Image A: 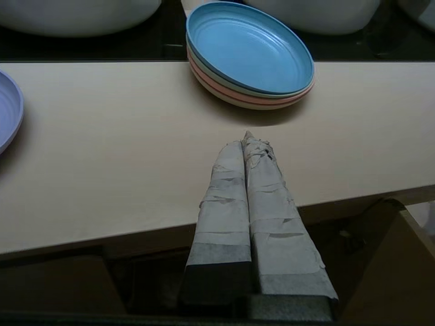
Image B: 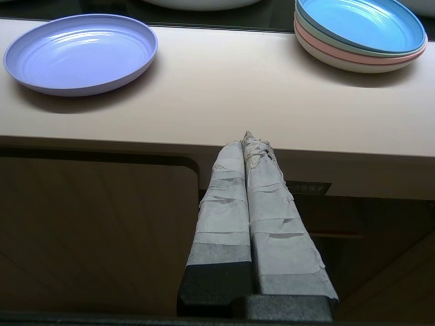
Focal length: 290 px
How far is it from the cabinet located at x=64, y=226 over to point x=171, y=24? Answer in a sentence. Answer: A string stretched from the cabinet located at x=64, y=226 to point x=171, y=24 would measure 373 mm.
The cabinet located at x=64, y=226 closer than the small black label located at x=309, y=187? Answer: No
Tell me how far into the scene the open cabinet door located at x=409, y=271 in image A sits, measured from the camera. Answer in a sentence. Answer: The open cabinet door located at x=409, y=271 in image A appears at a camera distance of 396 mm.
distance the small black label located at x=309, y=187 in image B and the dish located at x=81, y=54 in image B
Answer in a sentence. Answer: Going straight from the small black label located at x=309, y=187 in image B to the dish located at x=81, y=54 in image B covers 369 mm.
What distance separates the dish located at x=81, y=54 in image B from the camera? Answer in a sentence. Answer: The camera depth at the dish located at x=81, y=54 in image B is 420 mm.
